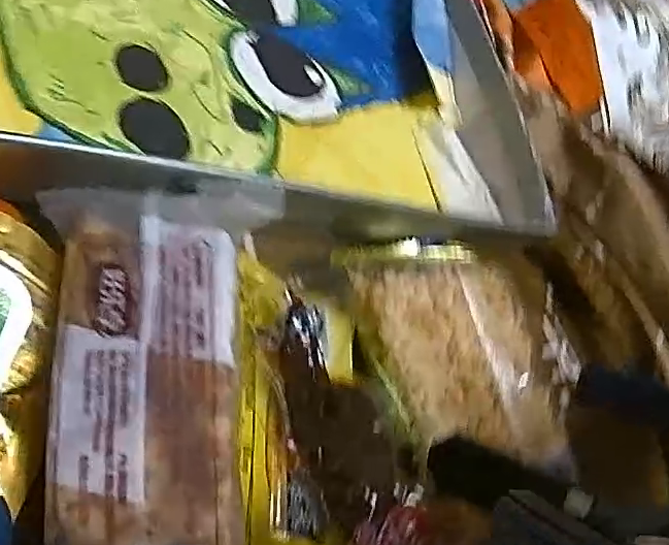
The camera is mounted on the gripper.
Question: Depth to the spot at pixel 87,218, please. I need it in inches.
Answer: About 6.5 in

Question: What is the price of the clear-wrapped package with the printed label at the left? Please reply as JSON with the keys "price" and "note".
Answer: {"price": null, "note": "The price cannot be determined from the photo."}

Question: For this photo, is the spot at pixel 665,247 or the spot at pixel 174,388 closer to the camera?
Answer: The spot at pixel 174,388

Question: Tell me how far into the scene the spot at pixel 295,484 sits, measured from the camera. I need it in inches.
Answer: About 7.2 in

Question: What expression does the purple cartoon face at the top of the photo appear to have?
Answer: The cartoon face at the top is green, not purple.

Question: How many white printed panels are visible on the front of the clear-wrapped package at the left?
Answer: Two panels

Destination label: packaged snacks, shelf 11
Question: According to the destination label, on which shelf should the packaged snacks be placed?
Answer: Shelf 11

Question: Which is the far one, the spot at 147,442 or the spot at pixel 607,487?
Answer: The spot at pixel 607,487

